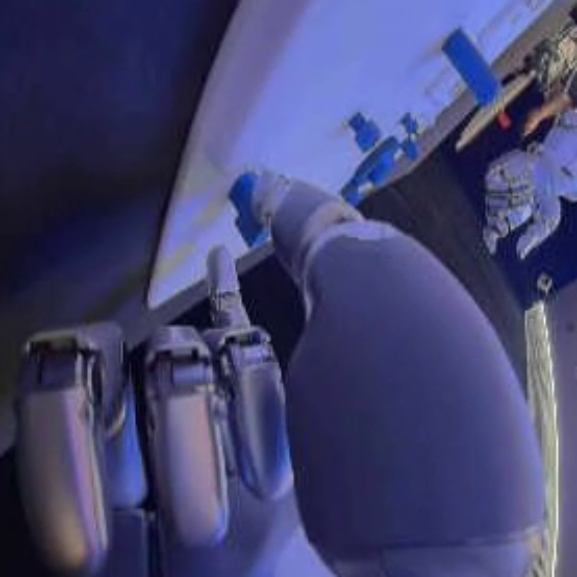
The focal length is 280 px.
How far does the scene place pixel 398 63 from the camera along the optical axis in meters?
0.110

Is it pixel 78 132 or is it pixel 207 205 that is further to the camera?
pixel 207 205

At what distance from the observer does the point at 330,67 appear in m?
0.083

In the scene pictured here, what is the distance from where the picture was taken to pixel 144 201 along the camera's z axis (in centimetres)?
10.6

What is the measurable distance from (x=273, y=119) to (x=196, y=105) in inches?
1.12

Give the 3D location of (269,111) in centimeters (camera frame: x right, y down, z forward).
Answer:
(-0.6, -4.5, 8.3)

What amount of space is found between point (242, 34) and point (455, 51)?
0.123m

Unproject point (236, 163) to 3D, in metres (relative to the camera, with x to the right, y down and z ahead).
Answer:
(-0.019, -0.036, 0.096)

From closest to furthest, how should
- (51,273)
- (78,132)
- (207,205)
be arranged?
(78,132) → (51,273) → (207,205)

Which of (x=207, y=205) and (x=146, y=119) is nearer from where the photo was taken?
(x=146, y=119)

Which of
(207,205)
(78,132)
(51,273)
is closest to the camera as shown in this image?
(78,132)

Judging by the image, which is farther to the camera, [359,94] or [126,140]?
[359,94]

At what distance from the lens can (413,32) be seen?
0.092 m

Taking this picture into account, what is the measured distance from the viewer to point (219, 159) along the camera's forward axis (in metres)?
0.093

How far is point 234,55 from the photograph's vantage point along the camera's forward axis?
7.1 centimetres

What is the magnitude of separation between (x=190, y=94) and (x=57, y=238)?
0.064 meters

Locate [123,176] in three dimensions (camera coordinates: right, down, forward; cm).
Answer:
(-6.0, -3.3, 8.9)

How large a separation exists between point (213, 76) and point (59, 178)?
0.055m

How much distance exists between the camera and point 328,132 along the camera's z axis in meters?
0.124

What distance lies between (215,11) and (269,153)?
4.8 cm

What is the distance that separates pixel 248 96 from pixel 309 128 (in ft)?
0.130

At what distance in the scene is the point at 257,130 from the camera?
87mm

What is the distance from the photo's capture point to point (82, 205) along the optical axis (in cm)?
8.2
